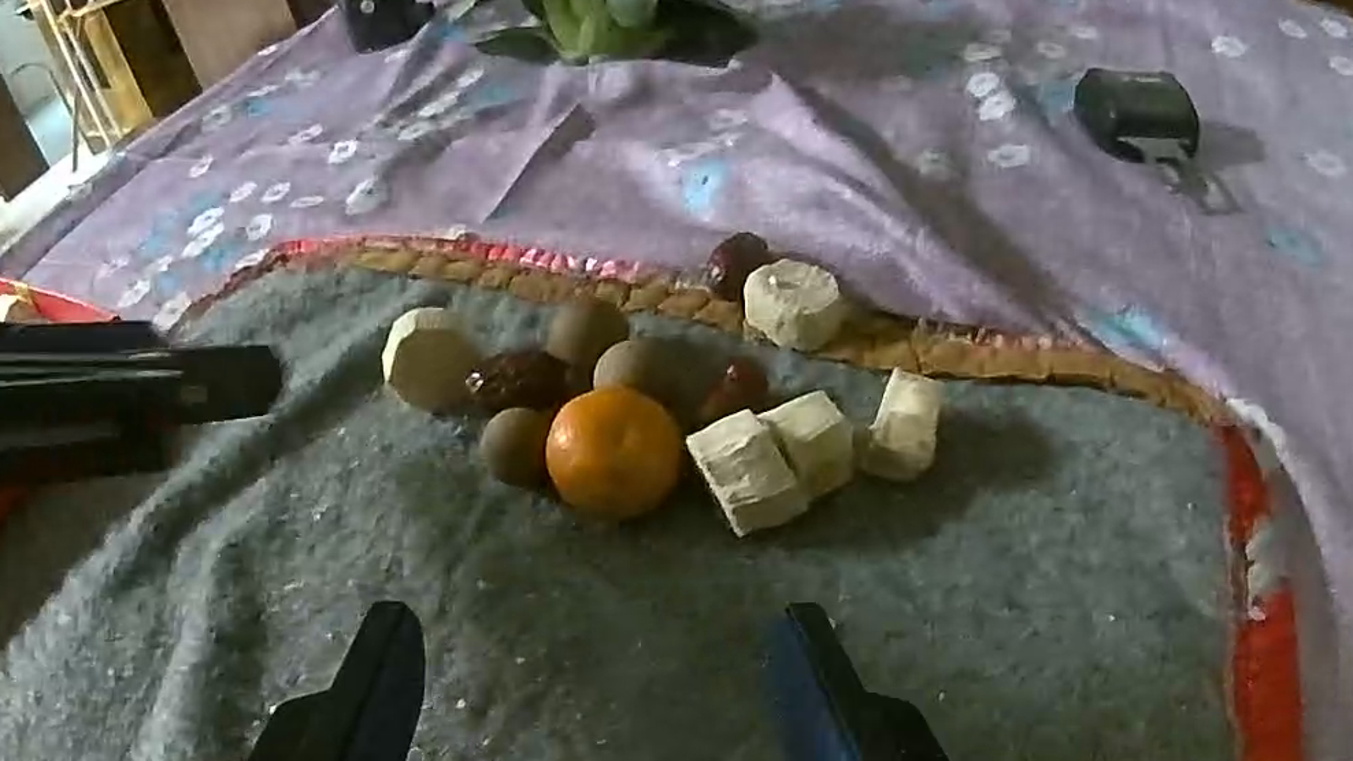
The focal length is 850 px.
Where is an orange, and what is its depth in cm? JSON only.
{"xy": [616, 442], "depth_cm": 20.4}
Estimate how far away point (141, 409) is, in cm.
14.3
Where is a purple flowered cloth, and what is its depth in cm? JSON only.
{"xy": [899, 133], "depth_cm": 33.0}
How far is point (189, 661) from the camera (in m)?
0.207
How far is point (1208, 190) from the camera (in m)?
0.264
